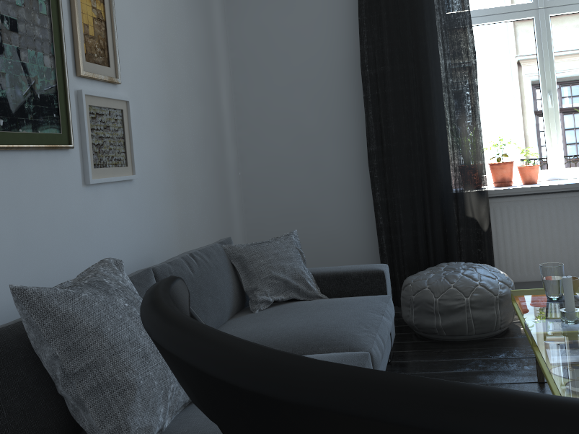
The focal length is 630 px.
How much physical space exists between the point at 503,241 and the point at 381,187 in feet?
3.06

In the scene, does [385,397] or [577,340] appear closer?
[385,397]

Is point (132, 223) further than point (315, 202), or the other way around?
point (315, 202)

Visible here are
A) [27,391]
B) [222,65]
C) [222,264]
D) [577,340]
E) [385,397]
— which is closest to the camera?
[385,397]

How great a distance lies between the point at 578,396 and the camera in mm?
8871

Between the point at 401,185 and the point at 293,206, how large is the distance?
32.9 inches

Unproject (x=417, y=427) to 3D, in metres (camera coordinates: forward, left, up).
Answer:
(0.19, -0.04, -0.06)

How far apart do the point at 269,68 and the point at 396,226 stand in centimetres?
149

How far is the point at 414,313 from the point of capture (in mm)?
3673

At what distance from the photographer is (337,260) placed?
184 inches

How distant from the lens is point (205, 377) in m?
0.27

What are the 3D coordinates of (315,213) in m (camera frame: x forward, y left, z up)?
(4.67, -0.19, 0.03)

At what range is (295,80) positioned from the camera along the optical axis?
181 inches

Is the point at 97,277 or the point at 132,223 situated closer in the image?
the point at 97,277

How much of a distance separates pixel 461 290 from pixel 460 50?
66.2 inches

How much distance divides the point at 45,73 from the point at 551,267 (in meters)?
2.20

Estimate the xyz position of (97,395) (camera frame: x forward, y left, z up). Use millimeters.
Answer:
(1636, 469, -434)

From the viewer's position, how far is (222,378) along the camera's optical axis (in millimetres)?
253

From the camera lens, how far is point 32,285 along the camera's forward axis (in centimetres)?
240

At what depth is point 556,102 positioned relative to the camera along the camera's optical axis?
463cm

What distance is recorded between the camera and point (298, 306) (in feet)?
10.3

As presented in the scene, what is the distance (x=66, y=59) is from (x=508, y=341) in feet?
8.70

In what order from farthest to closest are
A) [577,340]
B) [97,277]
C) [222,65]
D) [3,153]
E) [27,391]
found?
[577,340], [222,65], [3,153], [97,277], [27,391]
